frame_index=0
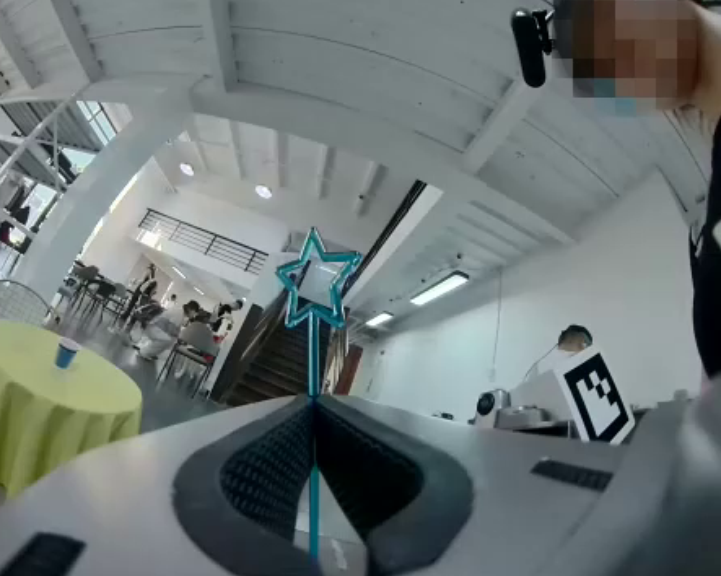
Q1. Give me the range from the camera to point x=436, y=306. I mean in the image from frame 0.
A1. Close to 4.09 metres.

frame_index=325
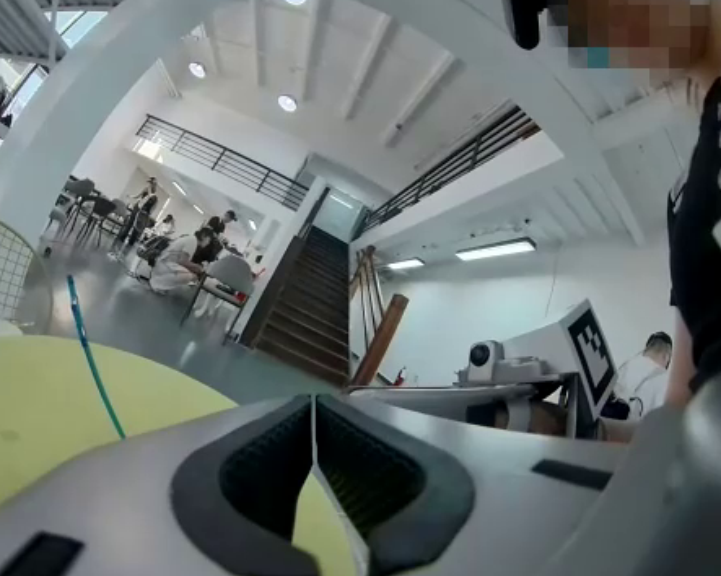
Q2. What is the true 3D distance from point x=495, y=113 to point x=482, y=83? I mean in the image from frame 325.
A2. Estimated: 0.67 metres.

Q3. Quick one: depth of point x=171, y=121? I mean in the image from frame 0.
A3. Depth: 1.34 metres.

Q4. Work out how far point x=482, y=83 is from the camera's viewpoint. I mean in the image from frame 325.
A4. That's 4.05 metres.

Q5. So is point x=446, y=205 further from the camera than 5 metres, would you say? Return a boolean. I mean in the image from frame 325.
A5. False

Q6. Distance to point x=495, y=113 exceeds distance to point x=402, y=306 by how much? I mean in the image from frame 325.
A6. That's about 1.52 metres.

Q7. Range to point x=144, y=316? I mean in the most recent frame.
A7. That's 1.63 metres.

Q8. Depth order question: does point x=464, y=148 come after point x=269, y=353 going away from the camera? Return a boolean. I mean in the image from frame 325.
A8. True

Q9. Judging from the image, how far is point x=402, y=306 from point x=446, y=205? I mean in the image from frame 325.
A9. I get 1.27 metres.

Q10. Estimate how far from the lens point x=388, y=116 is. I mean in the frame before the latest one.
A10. About 1.63 metres.

